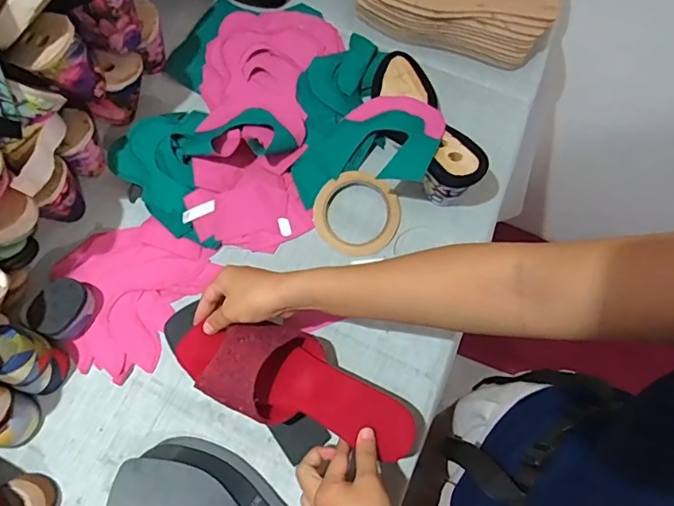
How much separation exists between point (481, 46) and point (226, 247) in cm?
43.2

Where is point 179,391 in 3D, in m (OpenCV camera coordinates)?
(-0.168, 0.147, 0.528)

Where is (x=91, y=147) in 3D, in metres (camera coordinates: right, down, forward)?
(-0.273, -0.117, 0.553)

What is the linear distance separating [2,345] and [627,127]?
1.021 metres

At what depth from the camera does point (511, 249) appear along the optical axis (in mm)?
370

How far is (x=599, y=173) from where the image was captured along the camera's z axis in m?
1.045

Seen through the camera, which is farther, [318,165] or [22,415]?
[318,165]

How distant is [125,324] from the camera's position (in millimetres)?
546

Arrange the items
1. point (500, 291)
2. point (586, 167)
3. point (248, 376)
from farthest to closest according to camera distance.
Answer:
point (586, 167)
point (248, 376)
point (500, 291)

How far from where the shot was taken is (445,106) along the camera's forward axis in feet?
2.130

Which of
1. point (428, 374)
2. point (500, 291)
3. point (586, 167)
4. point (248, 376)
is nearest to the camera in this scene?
point (500, 291)

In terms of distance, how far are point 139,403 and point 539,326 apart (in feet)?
1.324

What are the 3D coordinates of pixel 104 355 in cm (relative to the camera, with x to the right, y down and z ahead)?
(-25.0, 11.0, 53.6)

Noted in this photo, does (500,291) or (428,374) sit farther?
(428,374)

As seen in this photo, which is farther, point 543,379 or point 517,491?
point 543,379

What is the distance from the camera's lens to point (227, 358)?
47.8 cm

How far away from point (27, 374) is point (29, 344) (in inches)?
1.13

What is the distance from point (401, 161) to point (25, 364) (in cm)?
42.9

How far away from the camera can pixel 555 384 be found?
48.2 cm

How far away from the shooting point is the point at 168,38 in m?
0.718

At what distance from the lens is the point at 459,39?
67.0 centimetres

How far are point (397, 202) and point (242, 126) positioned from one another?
0.703 ft

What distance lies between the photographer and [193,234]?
57.9 centimetres
